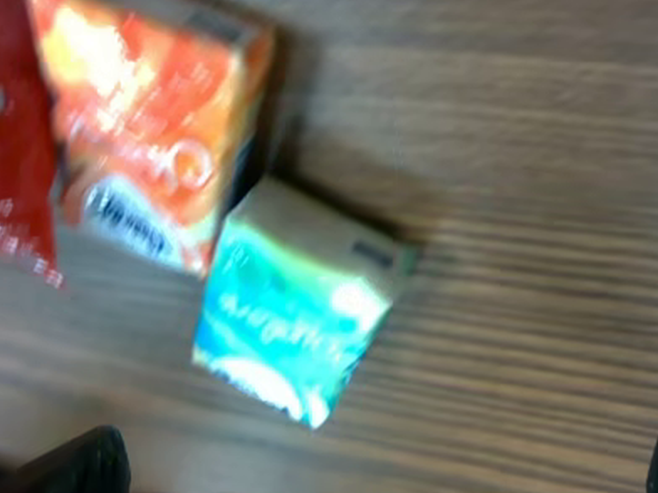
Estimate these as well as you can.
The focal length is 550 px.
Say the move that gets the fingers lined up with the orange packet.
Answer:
2.1 in to the left and 2.4 in up, roughly.
